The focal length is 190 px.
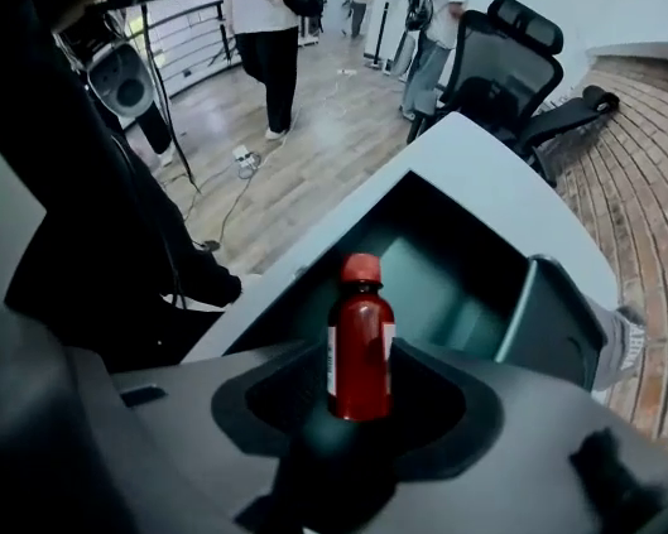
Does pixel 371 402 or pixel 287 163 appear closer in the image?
pixel 371 402

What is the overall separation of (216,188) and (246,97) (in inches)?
47.84

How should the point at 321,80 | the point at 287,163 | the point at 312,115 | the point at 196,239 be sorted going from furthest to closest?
1. the point at 321,80
2. the point at 312,115
3. the point at 287,163
4. the point at 196,239

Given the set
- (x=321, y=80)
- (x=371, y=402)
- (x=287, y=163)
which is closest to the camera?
(x=371, y=402)

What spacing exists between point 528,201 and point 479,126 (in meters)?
0.195

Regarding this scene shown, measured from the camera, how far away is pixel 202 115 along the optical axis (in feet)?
4.542

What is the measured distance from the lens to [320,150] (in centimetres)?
124.1

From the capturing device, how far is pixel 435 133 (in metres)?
0.258

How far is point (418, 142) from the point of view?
0.819 feet

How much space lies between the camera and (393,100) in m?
1.504

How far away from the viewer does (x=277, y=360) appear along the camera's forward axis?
71 mm

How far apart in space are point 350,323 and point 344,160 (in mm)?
1363

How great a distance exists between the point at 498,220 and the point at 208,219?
1.372m

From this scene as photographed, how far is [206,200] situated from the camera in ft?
3.694

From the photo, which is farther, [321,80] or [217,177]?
[321,80]

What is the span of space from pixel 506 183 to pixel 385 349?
0.350m

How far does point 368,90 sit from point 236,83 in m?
1.541

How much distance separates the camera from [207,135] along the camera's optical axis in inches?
51.04

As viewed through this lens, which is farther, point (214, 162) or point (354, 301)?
point (214, 162)

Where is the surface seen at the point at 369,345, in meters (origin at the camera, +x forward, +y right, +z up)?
(0.094, 0.017, -0.040)

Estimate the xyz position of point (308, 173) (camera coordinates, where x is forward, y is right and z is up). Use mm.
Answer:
(1180, -179, 616)

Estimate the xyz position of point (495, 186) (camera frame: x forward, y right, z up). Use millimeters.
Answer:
(226, 259, 127)

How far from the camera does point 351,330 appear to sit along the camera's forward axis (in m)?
0.098
